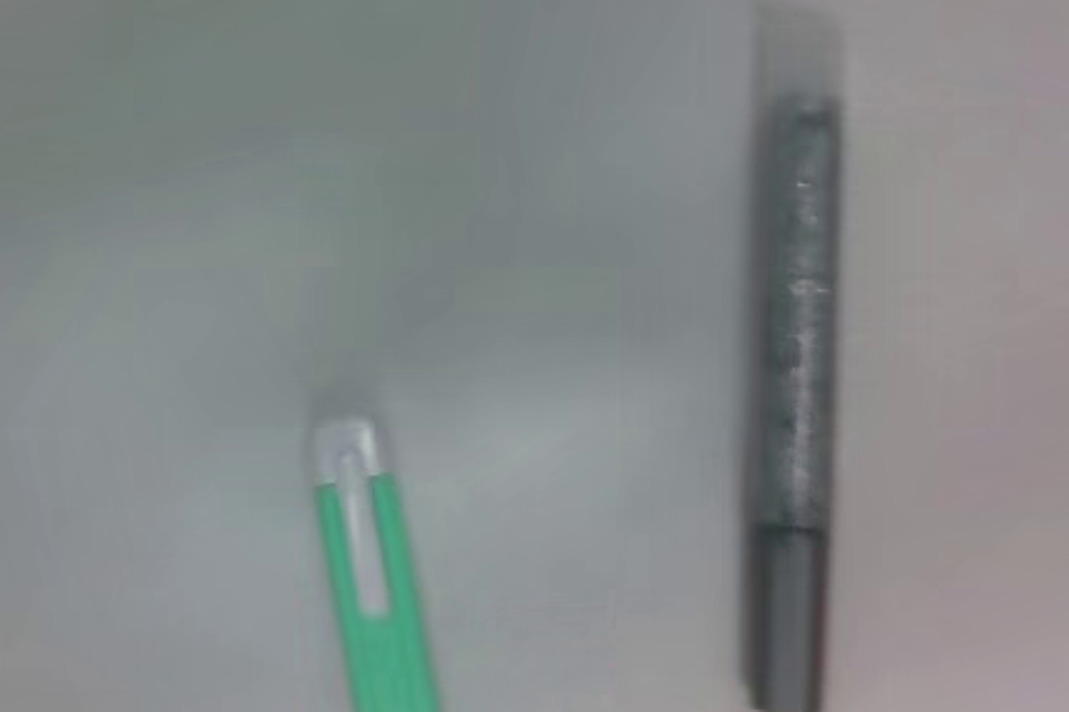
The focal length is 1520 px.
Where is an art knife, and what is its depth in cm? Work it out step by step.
Position in the image: (383, 630)
Opposite edges: (340, 633), (424, 618)
Size in pixels = sqrt((424 - 340)**2 + (633 - 618)**2) = 85 px
Real size ~ 1.6 cm
Depth = focal length * real size / size in pixels = 1520 * 1.6 / 85 = 28.6 cm
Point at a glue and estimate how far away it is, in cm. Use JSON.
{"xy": [793, 378], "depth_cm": 28.0}
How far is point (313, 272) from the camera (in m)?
0.306
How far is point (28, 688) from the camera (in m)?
0.295
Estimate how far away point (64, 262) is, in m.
0.313
